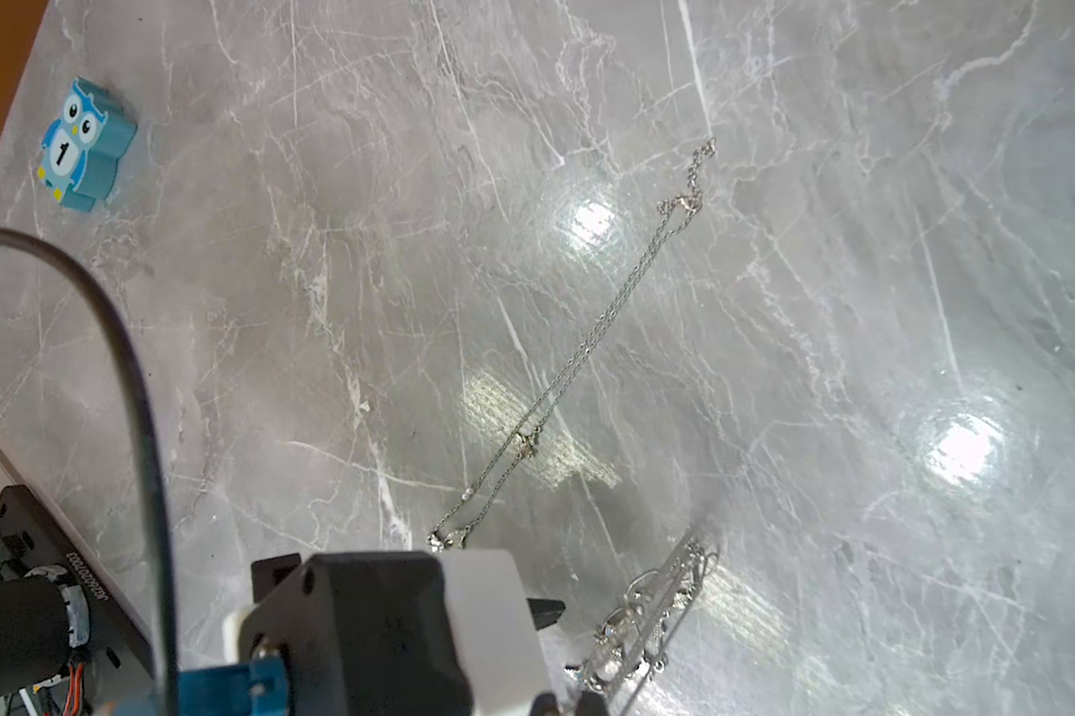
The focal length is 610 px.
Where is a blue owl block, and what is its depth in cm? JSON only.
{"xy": [92, 138], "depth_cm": 39.0}
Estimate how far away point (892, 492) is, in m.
0.23
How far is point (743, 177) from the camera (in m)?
0.25
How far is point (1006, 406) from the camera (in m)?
0.21
